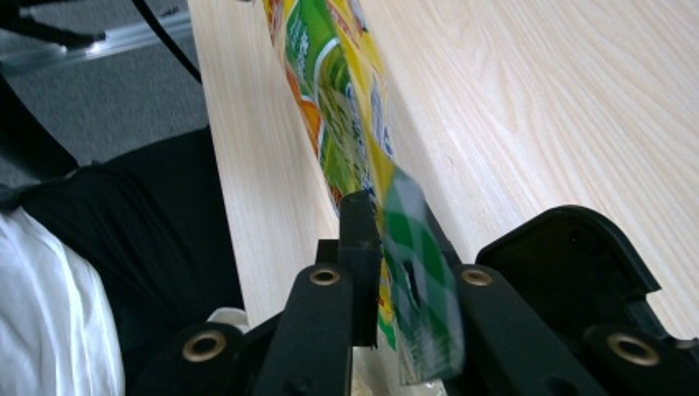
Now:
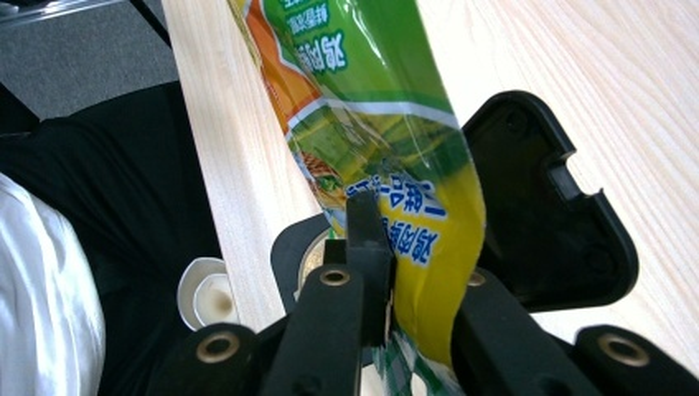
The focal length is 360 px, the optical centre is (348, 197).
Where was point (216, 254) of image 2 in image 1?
[239, 305]
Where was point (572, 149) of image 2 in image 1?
[657, 288]
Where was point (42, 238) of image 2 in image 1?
[70, 290]
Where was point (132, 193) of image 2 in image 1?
[160, 243]
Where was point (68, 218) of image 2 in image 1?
[96, 269]
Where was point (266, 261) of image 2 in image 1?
hidden
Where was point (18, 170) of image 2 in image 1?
[54, 219]
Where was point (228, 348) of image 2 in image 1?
on the gripper
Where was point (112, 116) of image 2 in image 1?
[145, 164]
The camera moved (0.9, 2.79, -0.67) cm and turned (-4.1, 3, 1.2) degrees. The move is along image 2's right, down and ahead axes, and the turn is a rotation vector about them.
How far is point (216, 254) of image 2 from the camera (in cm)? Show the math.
Match in image 1: (239, 305)
Lens distortion: small
Without the rotation = (239, 305) rotated by (4.1, -3, -1.2) degrees = (222, 281)
Parallax in y = 281 - 254 = 27 px
Pixels from centre = 281 - 197 = 84 px
Depth = (focal length · move down - pixels from centre · move ahead) / parallax = (360 · 2.79 - 84 · (-0.67)) / 27 = (1004.4 - (-56.28)) / 27 = 1060.68 / 27 = 39.3 cm
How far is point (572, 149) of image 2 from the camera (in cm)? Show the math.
Match in image 1: (657, 288)
Lens distortion: small
Without the rotation = (657, 288) rotated by (4.1, -3, -1.2) degrees = (623, 252)
Parallax in y = 252 - 149 = 103 px
Pixels from centre = 252 - 197 = 55 px
Depth = (focal length · move down - pixels from centre · move ahead) / parallax = (360 · 2.79 - 55 · (-0.67)) / 103 = (1004.4 - (-36.85)) / 103 = 1041.25 / 103 = 10.1 cm
